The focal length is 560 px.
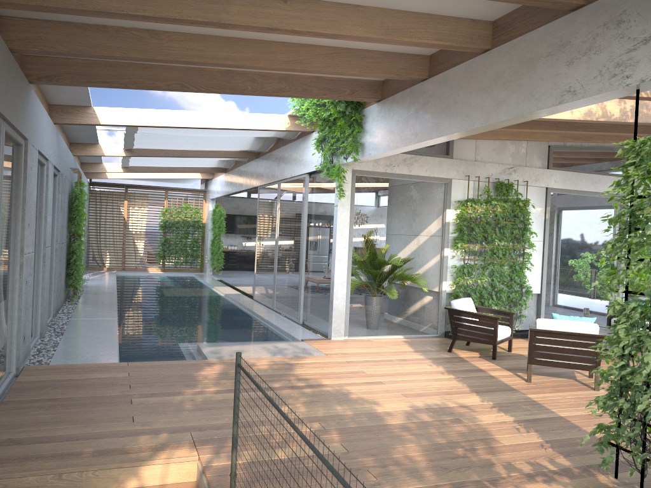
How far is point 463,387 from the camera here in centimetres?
622

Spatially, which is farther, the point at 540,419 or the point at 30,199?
the point at 30,199

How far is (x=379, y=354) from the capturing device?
7.76 metres

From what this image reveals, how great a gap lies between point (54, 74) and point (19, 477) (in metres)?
4.22

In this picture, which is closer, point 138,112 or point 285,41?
point 285,41

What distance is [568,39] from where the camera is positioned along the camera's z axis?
170 inches

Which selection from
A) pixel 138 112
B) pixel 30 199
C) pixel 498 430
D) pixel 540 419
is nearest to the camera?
pixel 498 430

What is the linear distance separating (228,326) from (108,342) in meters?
2.50

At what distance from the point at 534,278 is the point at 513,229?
3.65ft

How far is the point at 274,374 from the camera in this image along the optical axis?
6.41 m

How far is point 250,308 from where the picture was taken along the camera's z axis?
1202 centimetres

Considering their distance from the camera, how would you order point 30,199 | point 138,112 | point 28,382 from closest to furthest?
point 28,382 → point 30,199 → point 138,112

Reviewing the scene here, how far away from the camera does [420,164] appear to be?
30.0 ft

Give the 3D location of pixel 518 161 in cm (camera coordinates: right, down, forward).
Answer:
(338, -145, 988)

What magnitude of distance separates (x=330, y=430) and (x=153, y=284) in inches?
514

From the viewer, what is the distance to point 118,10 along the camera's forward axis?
4.11 metres

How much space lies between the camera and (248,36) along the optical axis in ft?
18.1

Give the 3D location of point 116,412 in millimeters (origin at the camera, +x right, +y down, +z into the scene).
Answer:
(-1804, 1453, 4855)

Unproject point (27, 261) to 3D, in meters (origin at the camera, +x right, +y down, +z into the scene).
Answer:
(-3.28, 0.19, 6.19)

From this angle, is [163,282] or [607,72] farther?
[163,282]

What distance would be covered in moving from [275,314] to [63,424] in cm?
693

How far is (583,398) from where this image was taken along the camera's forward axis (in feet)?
19.7

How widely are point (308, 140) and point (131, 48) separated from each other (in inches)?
202
